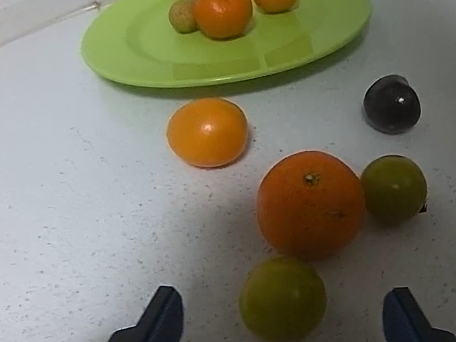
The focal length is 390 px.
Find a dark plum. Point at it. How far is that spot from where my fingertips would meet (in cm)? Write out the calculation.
Where the fingertips would meet: pixel (282, 294), depth ≈ 13.1 cm
Dark plum: pixel (391, 105), depth ≈ 17.8 cm
Forward = object depth − fingertip depth = 17.8 − 13.1 = 4.7 cm
Right of the fingertips ≈ 5.2 cm
Down from the fingertips ≈ -7.7 cm
Distance = √(forward² + right² + down²) = √(4.7² + 5.2² + (-7.7)²) = 10.4 cm
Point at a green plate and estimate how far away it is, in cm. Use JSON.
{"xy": [136, 57], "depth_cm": 23.5}
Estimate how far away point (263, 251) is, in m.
0.153
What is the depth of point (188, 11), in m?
0.250
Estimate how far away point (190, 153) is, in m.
0.167
